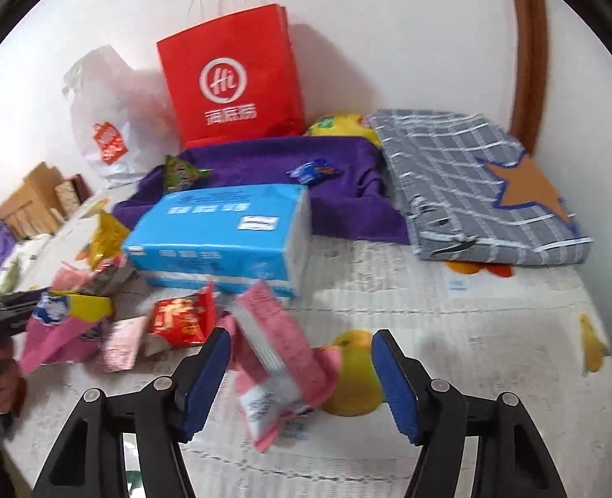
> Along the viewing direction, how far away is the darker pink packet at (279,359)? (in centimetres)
10.4 centimetres.
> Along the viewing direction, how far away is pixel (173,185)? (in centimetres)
33.3 centimetres.
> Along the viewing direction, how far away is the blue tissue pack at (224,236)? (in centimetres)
17.6 centimetres.
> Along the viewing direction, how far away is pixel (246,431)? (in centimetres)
12.2 centimetres.
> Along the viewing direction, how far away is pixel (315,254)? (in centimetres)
23.8 centimetres.
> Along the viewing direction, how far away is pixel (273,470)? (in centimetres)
10.4 centimetres.
